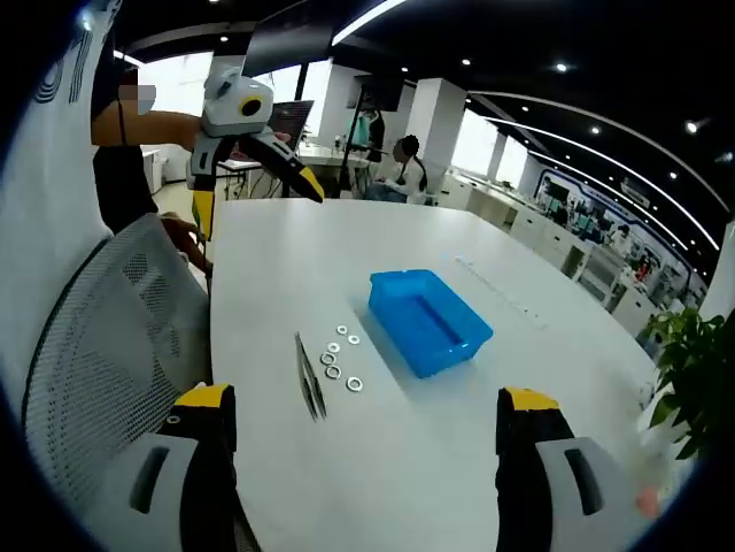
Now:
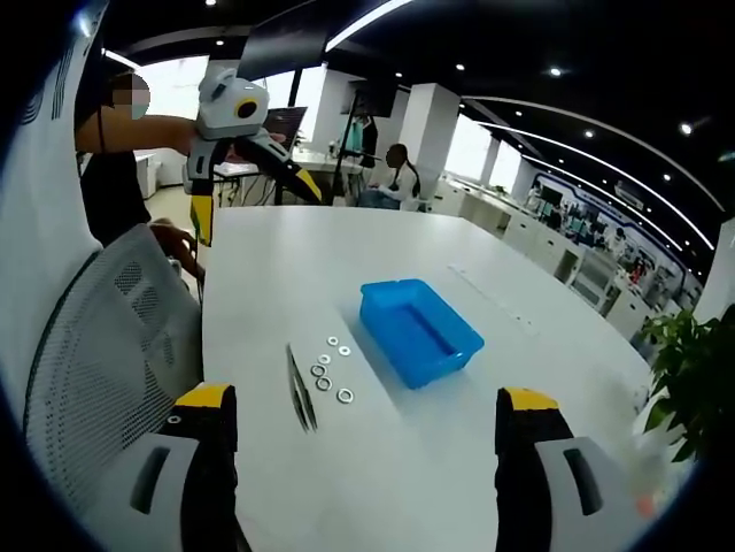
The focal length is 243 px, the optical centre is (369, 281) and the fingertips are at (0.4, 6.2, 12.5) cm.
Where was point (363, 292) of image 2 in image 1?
[372, 281]
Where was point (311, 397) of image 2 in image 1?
[320, 385]
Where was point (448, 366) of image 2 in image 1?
[457, 355]
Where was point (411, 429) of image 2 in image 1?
[419, 418]
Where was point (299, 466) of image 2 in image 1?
[306, 456]
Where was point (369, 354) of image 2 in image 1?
[378, 343]
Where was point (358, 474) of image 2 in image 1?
[366, 464]
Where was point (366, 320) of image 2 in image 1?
[376, 309]
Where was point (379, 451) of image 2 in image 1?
[388, 440]
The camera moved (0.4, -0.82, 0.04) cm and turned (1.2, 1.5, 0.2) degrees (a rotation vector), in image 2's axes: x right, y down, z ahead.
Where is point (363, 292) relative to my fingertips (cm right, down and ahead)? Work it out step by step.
Same point in image 1: (372, 281)
Lens distortion: small
Without the rotation = (372, 281) rotated by (-1.2, -1.5, -0.2) degrees = (366, 286)
Disparity in y = 286 − 292 = -6 px, too small to triangulate
Depth ≈ 35.2 cm
Right of the camera = (x − centre x) × depth / focal length = (363 − 369) × 35.2 / 243 = -0.9 cm
Down from the camera = (y − centre y) × depth / focal length = (292 − 281) × 35.2 / 243 = 1.6 cm
Offset = (right, down, depth) − fingertips = (-0.9, 1.6, 35.2) − (0.4, 6.2, 12.5) = (-1.3, -4.6, 22.7) cm
Between the fingers? no
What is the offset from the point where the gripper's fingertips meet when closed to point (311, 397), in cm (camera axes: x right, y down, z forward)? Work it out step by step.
Same point in image 1: (320, 385)
Lens distortion: small
Without the rotation = (320, 385) rotated by (-1.2, -1.5, -0.2) degrees = (313, 392)
Disparity in y = 392 − 397 = -5 px, too small to triangulate
Depth ≈ 24.2 cm
Right of the camera ≈ -6.5 cm
Down from the camera ≈ 12.8 cm
Offset = (right, down, depth) − fingertips = (-6.5, 12.8, 24.2) − (0.4, 6.2, 12.5) = (-6.9, 6.6, 11.7) cm
Between the fingers? no
